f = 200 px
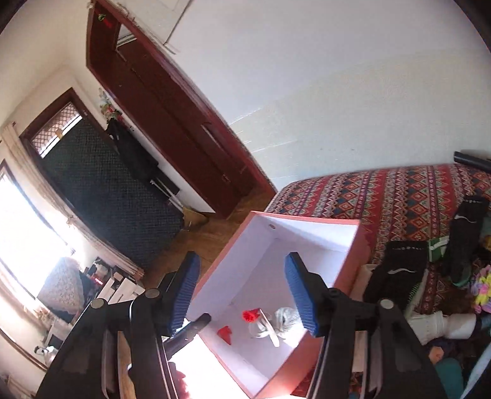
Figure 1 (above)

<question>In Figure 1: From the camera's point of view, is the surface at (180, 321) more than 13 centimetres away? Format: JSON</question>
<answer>{"value": false}</answer>
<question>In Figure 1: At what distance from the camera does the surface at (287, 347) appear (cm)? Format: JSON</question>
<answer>{"value_cm": 30.6}</answer>
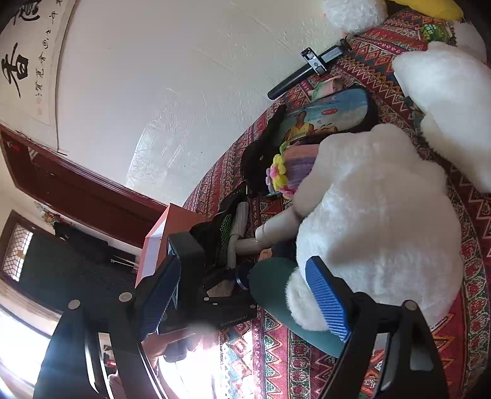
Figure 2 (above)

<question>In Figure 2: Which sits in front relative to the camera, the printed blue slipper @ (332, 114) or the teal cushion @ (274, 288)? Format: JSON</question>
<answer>{"value": "teal cushion"}</answer>
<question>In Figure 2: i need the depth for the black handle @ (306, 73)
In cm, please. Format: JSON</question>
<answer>{"value_cm": 39.5}</answer>
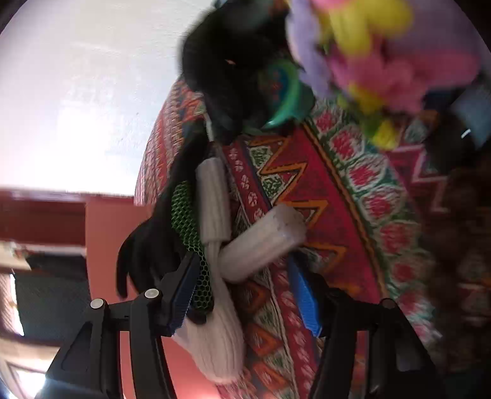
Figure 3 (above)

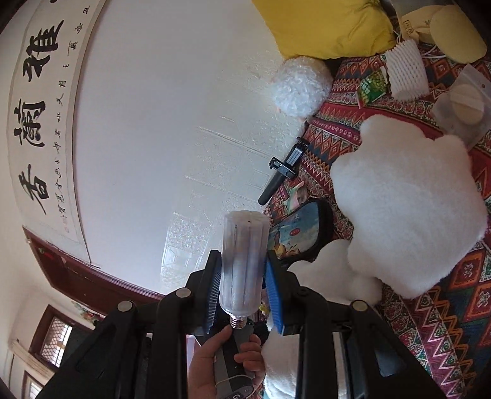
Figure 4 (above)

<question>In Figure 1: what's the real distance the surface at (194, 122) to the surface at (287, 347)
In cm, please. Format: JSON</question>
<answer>{"value_cm": 180.5}</answer>
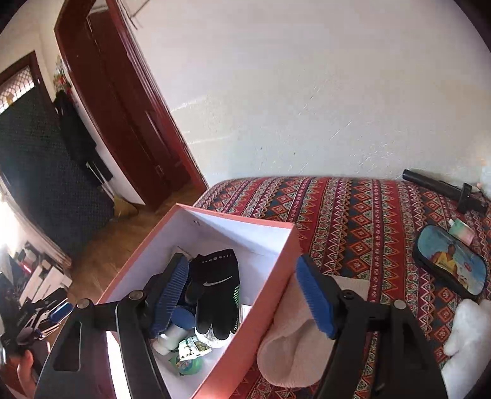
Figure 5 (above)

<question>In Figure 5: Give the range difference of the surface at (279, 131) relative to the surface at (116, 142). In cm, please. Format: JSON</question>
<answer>{"value_cm": -70.8}</answer>
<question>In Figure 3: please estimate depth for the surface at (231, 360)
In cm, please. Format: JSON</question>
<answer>{"value_cm": 11.7}</answer>
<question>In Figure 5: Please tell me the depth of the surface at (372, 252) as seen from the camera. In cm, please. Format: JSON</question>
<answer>{"value_cm": 31.5}</answer>
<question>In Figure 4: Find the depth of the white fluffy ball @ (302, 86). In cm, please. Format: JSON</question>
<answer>{"value_cm": 41.9}</answer>
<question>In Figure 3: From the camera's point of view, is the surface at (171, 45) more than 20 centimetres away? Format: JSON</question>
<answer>{"value": true}</answer>
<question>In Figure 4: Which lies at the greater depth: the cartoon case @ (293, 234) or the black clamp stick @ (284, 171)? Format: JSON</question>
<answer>{"value": "black clamp stick"}</answer>
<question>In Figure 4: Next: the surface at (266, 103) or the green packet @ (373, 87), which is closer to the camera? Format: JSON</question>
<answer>{"value": "green packet @ (373, 87)"}</answer>
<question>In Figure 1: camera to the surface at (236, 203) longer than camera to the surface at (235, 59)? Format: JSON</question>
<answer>{"value": true}</answer>
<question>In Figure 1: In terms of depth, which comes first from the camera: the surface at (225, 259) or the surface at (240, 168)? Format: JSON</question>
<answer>{"value": "surface at (225, 259)"}</answer>
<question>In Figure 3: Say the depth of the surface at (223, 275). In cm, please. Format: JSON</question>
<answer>{"value_cm": 13.9}</answer>
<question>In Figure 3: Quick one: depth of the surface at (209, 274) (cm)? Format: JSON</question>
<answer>{"value_cm": 13.7}</answer>
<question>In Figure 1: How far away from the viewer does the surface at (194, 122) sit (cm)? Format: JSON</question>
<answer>{"value_cm": 167.9}</answer>
